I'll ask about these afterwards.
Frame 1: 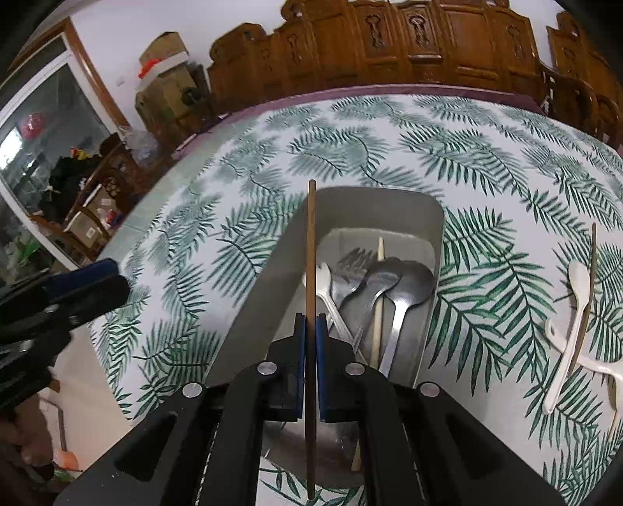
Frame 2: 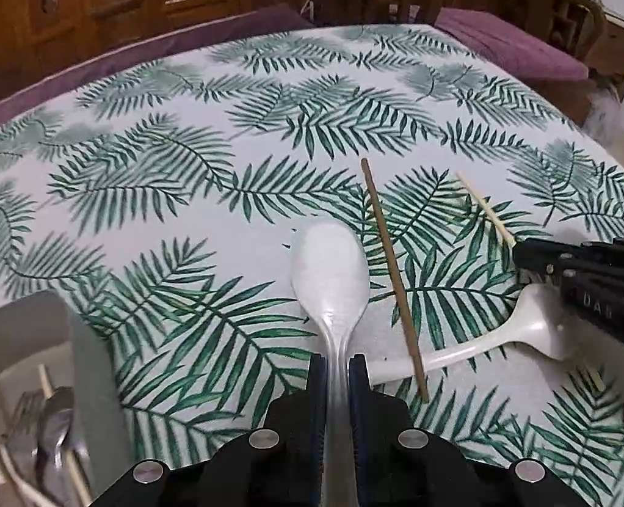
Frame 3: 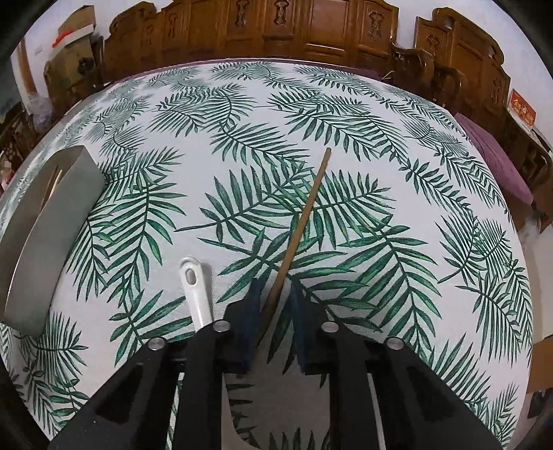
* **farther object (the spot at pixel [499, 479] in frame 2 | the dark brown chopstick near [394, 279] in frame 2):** The dark brown chopstick near [394, 279] in frame 2.
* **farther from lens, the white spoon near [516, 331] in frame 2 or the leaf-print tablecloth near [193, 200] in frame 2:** The leaf-print tablecloth.
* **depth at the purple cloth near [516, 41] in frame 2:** 86.9 cm.
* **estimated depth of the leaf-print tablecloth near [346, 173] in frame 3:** 18.7 cm.
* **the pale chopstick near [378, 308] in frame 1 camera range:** 17.5 cm.
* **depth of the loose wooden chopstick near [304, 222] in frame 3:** 15.8 cm.
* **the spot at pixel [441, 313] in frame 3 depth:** 11.7 cm.
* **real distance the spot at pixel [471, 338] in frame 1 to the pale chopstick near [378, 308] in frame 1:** 7.9 cm.
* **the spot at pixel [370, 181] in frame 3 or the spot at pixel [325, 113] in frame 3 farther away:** The spot at pixel [325, 113] in frame 3.
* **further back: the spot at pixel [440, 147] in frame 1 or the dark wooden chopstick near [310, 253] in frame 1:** The spot at pixel [440, 147] in frame 1.
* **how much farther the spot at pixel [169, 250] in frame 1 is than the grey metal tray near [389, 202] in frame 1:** 15.8 cm.
